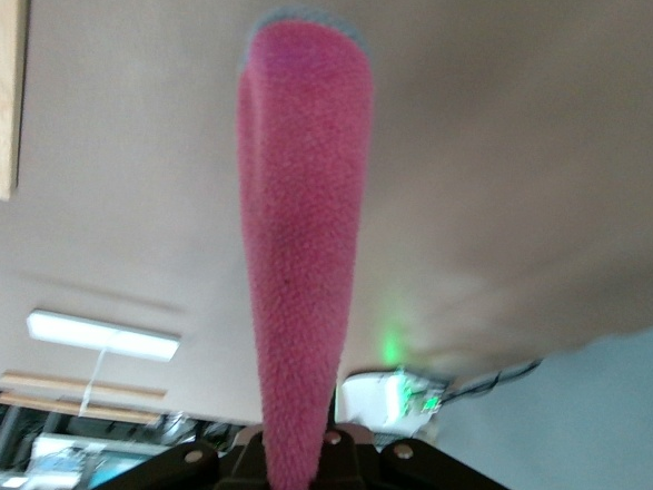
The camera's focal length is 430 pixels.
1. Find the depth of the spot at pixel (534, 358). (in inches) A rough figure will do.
around 32 inches
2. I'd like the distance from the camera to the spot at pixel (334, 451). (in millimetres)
around 111 millimetres
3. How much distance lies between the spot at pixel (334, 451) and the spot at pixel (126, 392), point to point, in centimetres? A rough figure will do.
around 74 centimetres
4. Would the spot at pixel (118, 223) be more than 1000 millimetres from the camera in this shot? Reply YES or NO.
NO
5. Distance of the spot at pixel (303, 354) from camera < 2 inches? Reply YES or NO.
NO
